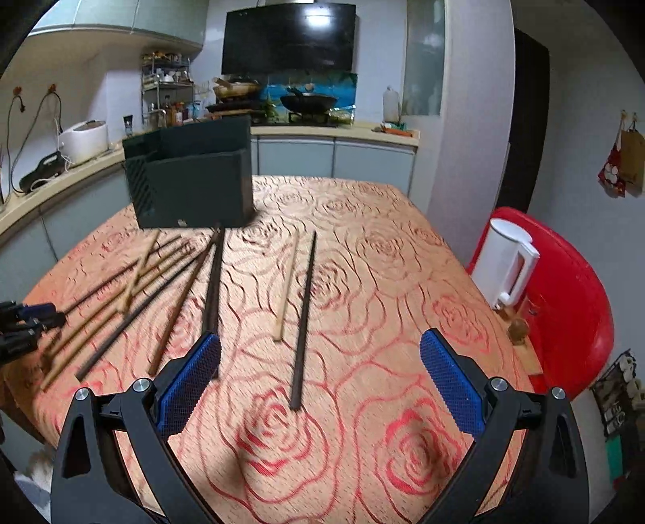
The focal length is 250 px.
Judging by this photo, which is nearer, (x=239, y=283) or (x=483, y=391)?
(x=483, y=391)

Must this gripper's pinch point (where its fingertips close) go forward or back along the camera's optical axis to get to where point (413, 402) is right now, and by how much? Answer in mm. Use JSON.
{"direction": "forward", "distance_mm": 20}

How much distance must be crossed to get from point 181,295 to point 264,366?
0.396ft

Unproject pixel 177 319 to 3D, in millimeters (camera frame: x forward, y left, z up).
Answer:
(200, 133, -51)

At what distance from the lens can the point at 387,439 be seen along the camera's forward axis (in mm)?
126

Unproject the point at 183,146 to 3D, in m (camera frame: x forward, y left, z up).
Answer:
(0.313, 0.214, 0.185)

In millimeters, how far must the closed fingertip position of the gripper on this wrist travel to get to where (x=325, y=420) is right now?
66

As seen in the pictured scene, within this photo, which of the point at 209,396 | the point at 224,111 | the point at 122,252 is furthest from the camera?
the point at 224,111

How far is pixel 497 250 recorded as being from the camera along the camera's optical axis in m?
0.516

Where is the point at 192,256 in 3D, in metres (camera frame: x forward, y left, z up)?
(0.287, 0.164, 0.011)

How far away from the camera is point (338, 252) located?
1.024ft

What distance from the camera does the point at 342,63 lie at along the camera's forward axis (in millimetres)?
1136

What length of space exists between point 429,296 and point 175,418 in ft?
0.823

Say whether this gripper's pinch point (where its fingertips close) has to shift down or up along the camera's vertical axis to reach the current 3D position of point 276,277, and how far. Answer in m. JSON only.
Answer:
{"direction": "up", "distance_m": 0.023}

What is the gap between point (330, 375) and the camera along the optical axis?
0.554 ft

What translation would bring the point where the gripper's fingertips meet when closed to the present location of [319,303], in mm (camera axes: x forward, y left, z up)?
(105, 2, 0)

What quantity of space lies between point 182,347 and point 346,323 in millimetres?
144

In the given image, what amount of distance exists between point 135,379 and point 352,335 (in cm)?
18.8

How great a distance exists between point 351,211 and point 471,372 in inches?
15.03

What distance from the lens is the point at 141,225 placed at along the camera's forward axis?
0.347m

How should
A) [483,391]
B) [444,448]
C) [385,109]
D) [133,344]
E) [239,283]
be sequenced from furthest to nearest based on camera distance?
[385,109], [239,283], [133,344], [444,448], [483,391]

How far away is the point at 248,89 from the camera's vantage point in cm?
108.4

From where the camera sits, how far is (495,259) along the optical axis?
526mm

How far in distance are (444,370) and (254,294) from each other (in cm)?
19.2

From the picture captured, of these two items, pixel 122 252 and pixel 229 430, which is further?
pixel 122 252

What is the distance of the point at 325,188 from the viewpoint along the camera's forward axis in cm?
53.4
